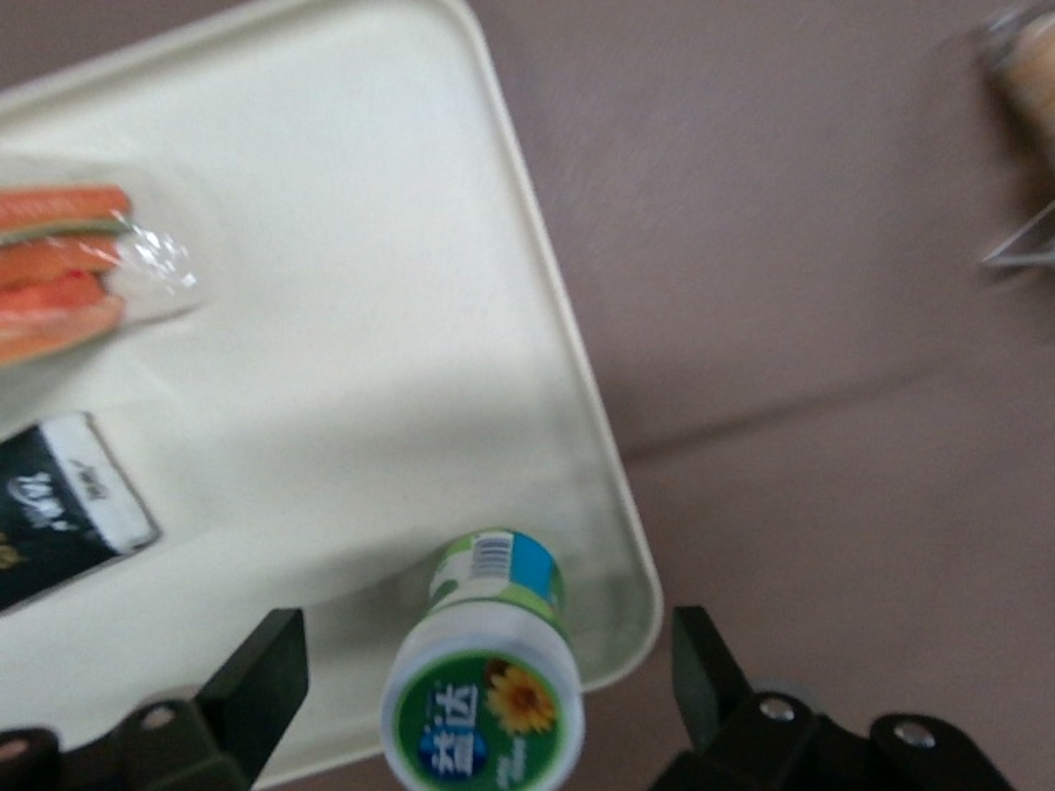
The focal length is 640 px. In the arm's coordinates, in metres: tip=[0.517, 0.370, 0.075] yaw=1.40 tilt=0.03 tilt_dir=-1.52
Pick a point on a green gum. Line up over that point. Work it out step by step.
Green gum: at (488, 679)
Going straight down, the gripper lands at: (514, 514)
Error right in the image ≈ -0.002 m
Error up in the image ≈ -0.018 m
Image right, in the arm's axes = (cos(yaw), sin(yaw)) = (cos(1.40), sin(1.40)) = (0.170, 0.985)
Image up, in the arm's axes = (-sin(yaw), cos(yaw)) = (-0.985, 0.170)
Move = error right · image right + error up · image up = -0.002 · (0.170, 0.985) + (-0.018) · (-0.985, 0.170) = (0.017, -0.005) m
Goal = tip + move = (0.517, 0.370) + (0.017, -0.005) = (0.534, 0.365) m
Length of the move = √(0.017² + (-0.005)²) = 0.018 m
Lined up before the move (within 0.02 m)? 0.018 < 0.02, so yes
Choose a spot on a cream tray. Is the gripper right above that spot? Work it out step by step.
Cream tray: at (379, 248)
Going straight down, the gripper lands at: (514, 514)
Error right in the image ≈ -0.044 m
Error up in the image ≈ 0.096 m
Image right, in the arm's axes = (cos(yaw), sin(yaw)) = (cos(1.40), sin(1.40)) = (0.170, 0.985)
Image up, in the arm's axes = (-sin(yaw), cos(yaw)) = (-0.985, 0.170)
Move = error right · image right + error up · image up = -0.044 · (0.170, 0.985) + 0.096 · (-0.985, 0.170) = (-0.102, -0.027) m
Goal = tip + move = (0.517, 0.370) + (-0.102, -0.027) = (0.415, 0.343) m
Length of the move = √((-0.102)² + (-0.027)²) = 0.106 m
Lined up (within 0.02 m)? 0.106 ≥ 0.02, so no
